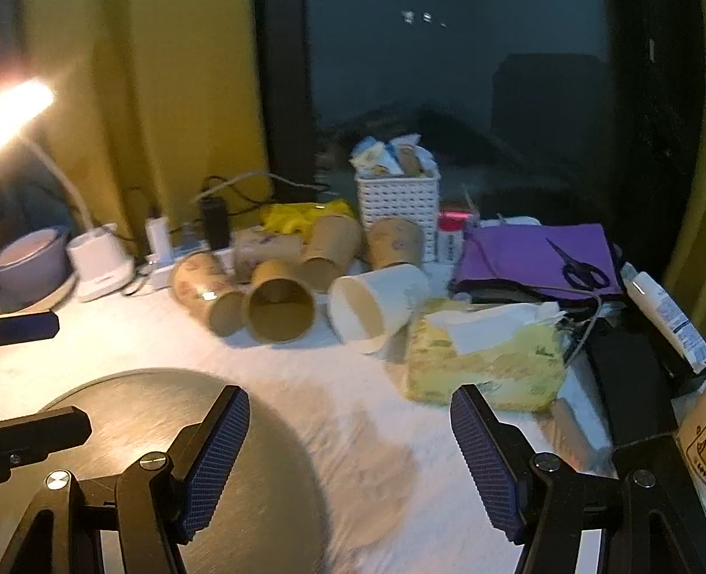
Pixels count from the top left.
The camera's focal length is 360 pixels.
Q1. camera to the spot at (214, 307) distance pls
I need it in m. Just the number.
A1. 0.329

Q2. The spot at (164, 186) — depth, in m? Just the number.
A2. 0.456

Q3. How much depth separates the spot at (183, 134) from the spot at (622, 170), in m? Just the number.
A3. 0.293

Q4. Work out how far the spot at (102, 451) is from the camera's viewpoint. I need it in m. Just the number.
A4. 0.219

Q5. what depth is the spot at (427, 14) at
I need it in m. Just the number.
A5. 0.460

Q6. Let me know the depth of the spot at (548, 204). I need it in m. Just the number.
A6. 0.735

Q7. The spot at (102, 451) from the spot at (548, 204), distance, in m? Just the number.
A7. 0.902

